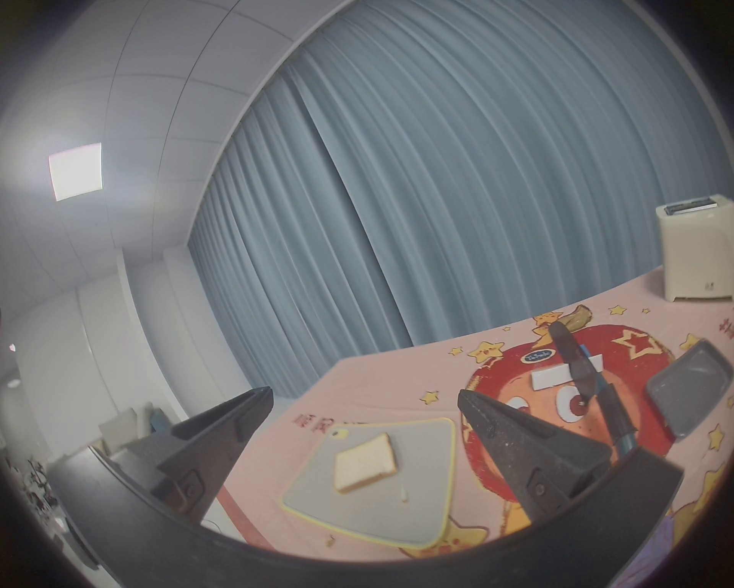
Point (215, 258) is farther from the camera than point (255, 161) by 0.81 metres.
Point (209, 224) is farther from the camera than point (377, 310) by 0.84 metres.
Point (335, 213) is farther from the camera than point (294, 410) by 0.62 metres.
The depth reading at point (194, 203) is 1.96 metres.
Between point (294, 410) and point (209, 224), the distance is 2.61 metres.
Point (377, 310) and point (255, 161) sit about 1.55 metres from each other.
